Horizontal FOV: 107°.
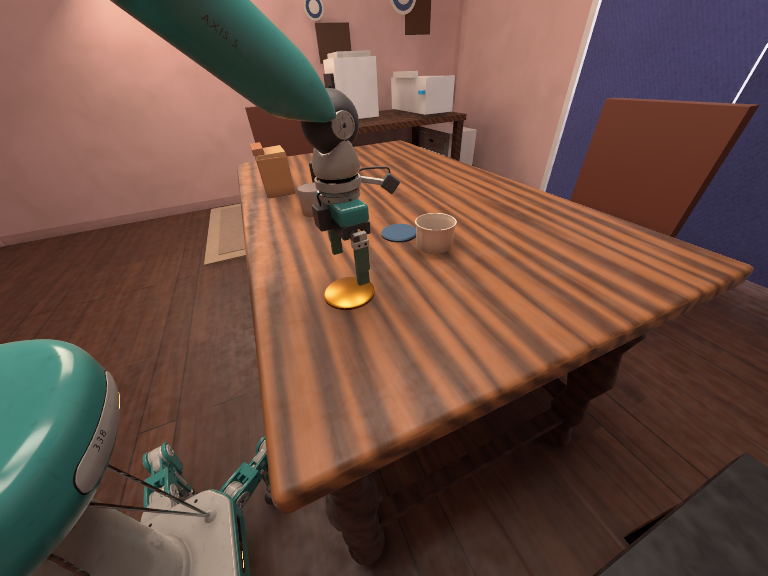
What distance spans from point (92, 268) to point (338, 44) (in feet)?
9.696

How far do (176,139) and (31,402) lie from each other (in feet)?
10.664

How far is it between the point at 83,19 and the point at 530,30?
11.686 feet

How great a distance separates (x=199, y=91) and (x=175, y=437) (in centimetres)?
293.6

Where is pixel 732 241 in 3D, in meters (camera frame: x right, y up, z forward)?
(2.039, 0.272, 1.673)

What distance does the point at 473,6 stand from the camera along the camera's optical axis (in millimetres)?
2965

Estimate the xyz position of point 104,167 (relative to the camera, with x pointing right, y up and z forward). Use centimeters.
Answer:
(-257.3, 110.9, 263.2)

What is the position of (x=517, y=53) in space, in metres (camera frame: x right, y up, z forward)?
(1.247, 2.191, 2.671)

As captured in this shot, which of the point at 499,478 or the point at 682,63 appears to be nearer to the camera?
the point at 499,478

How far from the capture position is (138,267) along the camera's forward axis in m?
2.219

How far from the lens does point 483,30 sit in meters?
2.937

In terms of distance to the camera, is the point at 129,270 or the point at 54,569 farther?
the point at 129,270

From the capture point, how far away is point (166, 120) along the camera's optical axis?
2.630 metres

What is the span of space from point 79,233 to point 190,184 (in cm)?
112.1

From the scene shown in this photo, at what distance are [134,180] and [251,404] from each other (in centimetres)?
284.7

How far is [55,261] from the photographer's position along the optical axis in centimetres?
236.3

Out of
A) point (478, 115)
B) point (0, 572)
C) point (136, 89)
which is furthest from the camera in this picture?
point (478, 115)

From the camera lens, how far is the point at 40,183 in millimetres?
2521

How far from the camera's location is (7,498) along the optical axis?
0.904 feet

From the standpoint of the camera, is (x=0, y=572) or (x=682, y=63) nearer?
(x=0, y=572)

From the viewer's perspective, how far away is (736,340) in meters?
1.388

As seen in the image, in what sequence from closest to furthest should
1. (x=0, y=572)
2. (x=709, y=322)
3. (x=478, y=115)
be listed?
1. (x=0, y=572)
2. (x=709, y=322)
3. (x=478, y=115)

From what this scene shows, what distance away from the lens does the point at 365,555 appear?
30.78 inches
